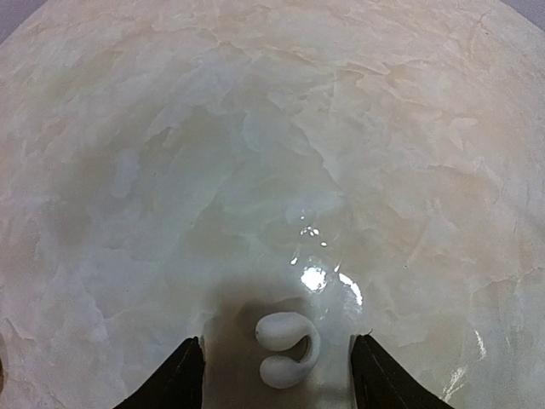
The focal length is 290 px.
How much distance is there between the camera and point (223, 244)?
0.112m

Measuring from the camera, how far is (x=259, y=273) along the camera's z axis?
108 millimetres

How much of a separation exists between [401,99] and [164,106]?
122mm

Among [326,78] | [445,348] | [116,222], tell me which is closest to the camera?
[445,348]

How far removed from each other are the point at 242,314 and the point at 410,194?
0.278ft

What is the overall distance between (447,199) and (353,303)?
0.205 ft

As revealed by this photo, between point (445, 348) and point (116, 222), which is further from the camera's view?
point (116, 222)

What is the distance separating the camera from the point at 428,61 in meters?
0.143

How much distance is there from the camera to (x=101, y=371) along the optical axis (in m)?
0.095

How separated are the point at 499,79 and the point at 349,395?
200 millimetres

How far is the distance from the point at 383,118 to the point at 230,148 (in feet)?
0.242

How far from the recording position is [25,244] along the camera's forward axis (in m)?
0.116

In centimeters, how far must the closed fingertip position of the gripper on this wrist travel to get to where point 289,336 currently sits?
0.8

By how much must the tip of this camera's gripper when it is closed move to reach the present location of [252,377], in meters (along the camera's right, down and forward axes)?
(-0.009, 0.012, 0.001)

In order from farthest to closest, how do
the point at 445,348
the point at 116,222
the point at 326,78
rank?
1. the point at 326,78
2. the point at 116,222
3. the point at 445,348

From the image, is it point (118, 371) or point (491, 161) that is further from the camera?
point (491, 161)

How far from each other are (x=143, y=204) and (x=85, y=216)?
0.033 meters

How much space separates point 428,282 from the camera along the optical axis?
102 millimetres

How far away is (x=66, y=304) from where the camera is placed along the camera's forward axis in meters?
0.105

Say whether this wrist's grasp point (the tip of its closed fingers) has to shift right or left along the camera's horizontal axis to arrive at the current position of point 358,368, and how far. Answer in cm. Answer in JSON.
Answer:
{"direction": "right", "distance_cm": 2.8}

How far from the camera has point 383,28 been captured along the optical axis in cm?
15.3

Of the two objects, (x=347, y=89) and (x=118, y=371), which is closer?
(x=118, y=371)

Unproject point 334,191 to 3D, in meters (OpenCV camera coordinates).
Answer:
(0.025, -0.005, 0.117)

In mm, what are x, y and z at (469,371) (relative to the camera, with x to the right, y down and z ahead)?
(82, 70, 88)

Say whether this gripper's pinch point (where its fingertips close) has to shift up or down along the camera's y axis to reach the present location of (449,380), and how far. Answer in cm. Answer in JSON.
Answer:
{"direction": "down", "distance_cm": 1.9}

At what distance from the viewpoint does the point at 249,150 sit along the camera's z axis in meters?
0.126

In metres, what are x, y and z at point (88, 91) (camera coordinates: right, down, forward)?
(-0.117, -0.070, 0.148)
